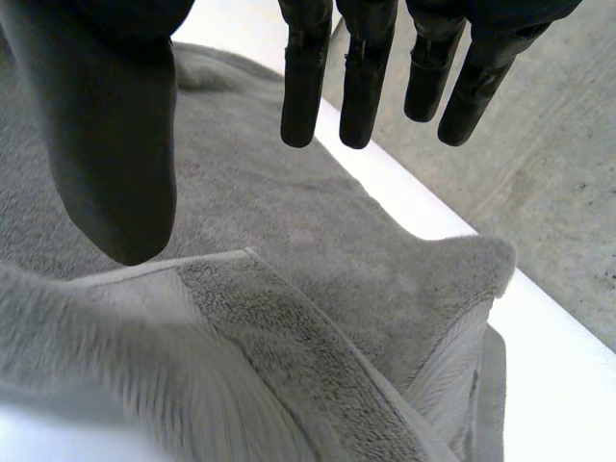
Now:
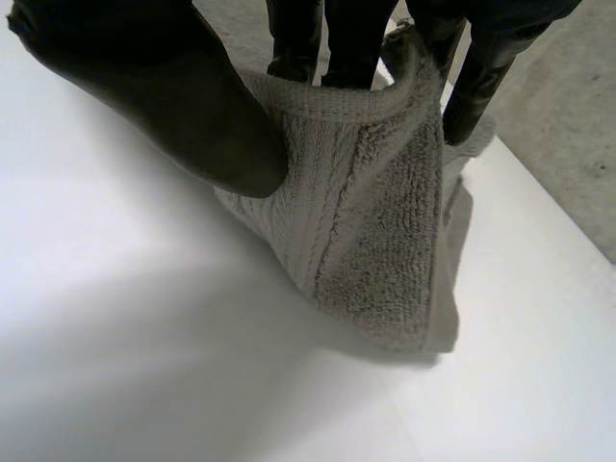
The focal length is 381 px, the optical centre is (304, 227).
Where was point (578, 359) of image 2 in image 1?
out of view
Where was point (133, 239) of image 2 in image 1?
out of view
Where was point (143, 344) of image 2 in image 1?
out of view
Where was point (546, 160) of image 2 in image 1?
[550, 270]
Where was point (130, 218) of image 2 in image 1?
out of view
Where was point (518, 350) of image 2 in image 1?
out of view
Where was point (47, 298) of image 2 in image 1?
out of view
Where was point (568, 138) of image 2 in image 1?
[569, 246]
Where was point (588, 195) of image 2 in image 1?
[606, 308]
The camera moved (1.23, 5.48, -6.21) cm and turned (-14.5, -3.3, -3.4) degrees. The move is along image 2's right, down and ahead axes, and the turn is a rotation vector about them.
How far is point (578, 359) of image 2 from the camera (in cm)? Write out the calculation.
Same point in image 1: out of view, so can't triangulate
Depth ≈ 34.9 cm
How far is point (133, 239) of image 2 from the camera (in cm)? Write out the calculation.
Same point in image 1: out of view, so can't triangulate
Depth ≈ 19.3 cm
